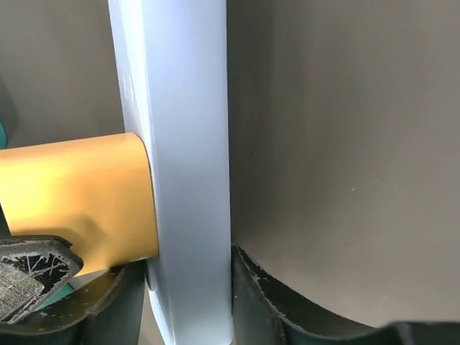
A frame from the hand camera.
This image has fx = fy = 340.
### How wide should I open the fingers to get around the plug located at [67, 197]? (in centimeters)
4.1 cm

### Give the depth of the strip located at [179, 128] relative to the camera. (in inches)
3.8 in

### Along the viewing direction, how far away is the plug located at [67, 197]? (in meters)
0.095 m

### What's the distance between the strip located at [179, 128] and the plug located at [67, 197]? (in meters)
0.037 m

